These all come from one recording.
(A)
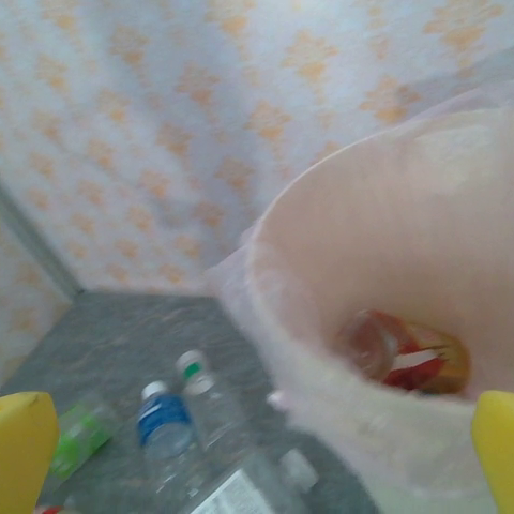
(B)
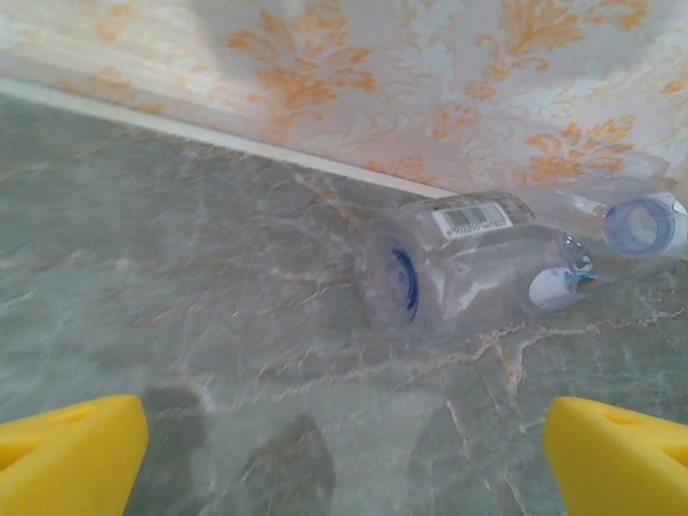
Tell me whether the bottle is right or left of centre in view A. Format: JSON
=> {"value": "left"}
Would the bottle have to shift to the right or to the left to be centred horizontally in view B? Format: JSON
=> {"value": "left"}
